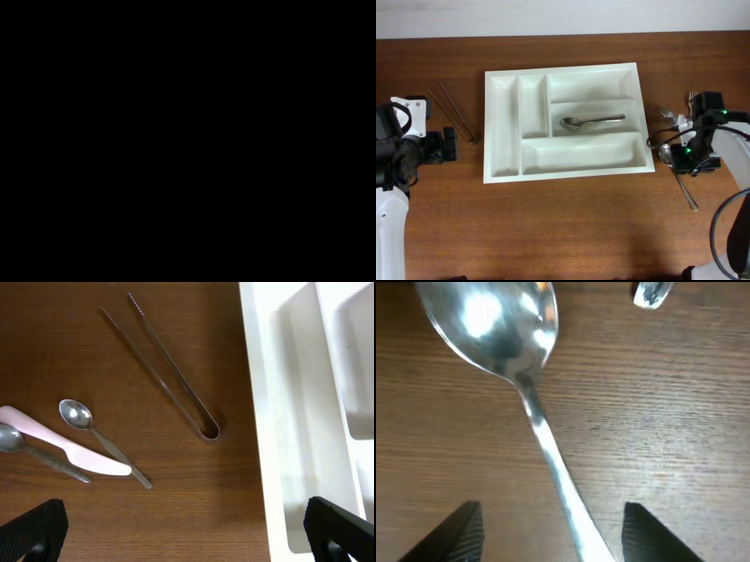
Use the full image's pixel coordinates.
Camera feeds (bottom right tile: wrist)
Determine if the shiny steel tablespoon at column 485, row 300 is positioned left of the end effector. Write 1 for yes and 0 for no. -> 1
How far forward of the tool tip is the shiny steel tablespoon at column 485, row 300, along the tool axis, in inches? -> 1.7 inches along the approach axis.
